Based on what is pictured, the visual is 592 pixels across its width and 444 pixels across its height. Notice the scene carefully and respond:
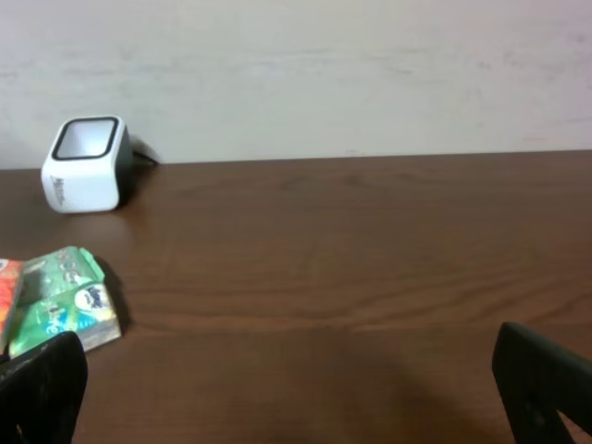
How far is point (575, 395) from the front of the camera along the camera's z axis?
0.233ft

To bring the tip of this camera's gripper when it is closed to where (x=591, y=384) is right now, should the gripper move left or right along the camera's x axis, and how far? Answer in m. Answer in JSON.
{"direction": "right", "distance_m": 0.053}

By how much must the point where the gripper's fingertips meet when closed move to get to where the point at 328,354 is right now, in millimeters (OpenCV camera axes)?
(27, 63, 201)

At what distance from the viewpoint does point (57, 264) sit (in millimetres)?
343

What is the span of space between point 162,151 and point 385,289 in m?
0.41

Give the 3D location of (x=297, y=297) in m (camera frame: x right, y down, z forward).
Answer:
(0.001, 0.066, 0.348)

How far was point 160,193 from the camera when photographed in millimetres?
528

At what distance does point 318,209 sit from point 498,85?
323mm

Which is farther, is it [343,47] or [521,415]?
[343,47]

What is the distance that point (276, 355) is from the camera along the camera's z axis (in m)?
0.30

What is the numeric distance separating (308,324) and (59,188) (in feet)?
1.13

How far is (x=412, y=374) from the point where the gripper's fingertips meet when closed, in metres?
0.21

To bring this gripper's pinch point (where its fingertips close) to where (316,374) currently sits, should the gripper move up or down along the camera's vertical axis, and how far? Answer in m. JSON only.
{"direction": "down", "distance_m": 0.072}

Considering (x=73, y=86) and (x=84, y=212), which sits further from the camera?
(x=73, y=86)

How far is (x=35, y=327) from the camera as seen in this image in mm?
280

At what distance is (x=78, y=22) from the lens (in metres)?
0.50

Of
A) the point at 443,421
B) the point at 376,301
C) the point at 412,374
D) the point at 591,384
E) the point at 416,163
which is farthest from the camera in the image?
the point at 416,163

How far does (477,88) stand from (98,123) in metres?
0.52

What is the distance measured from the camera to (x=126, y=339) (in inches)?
12.26

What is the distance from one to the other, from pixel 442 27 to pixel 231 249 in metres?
0.40

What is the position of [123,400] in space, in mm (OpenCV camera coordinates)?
(-116, 121, 266)

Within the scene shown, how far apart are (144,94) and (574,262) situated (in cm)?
54.7

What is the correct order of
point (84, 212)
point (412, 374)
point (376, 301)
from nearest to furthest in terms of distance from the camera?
point (412, 374)
point (376, 301)
point (84, 212)

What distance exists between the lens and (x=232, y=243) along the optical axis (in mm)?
421

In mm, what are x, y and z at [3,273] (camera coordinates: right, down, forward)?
(-217, 38, 287)

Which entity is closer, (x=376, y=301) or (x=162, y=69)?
(x=376, y=301)

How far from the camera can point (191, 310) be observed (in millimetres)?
339
